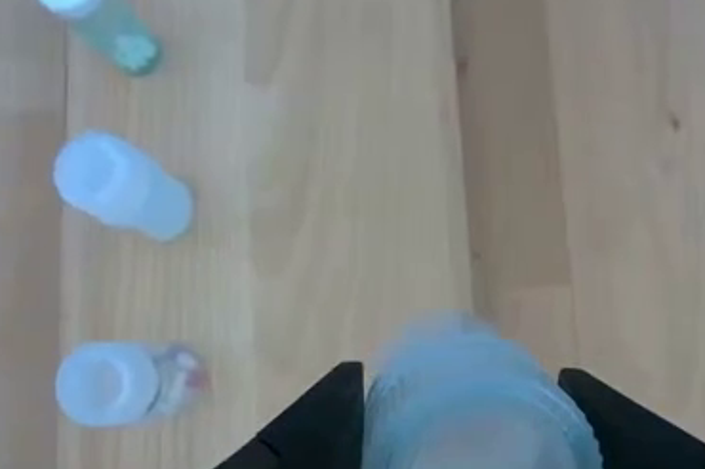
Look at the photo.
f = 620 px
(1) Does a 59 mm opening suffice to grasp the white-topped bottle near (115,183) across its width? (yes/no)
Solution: yes
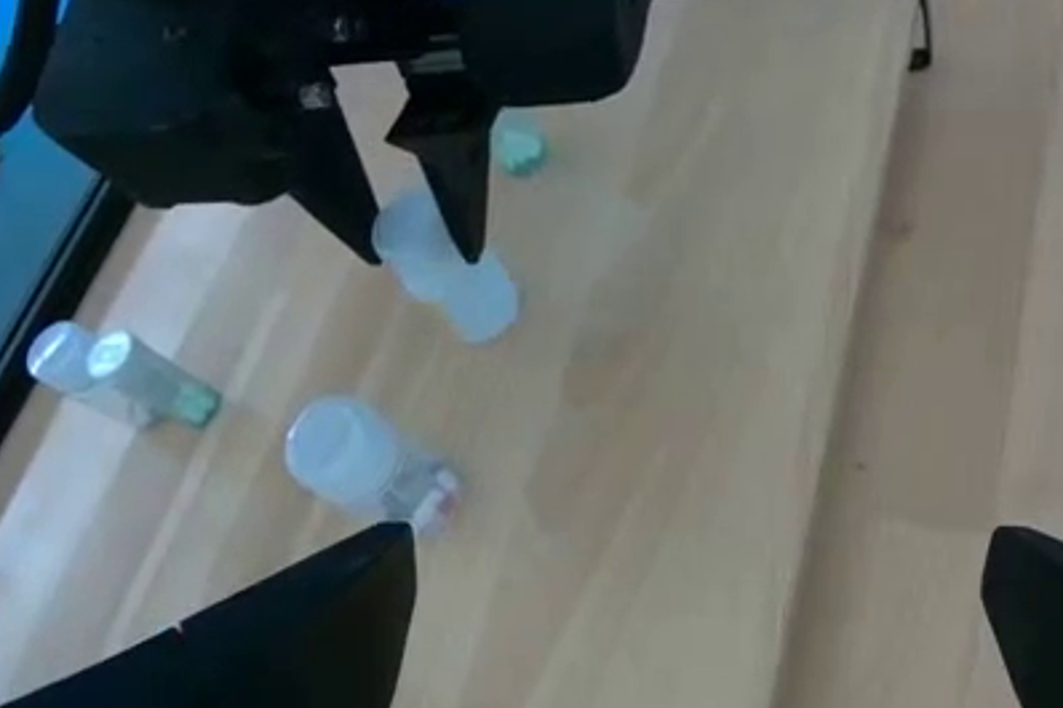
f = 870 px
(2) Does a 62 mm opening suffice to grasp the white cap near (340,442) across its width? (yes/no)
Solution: yes
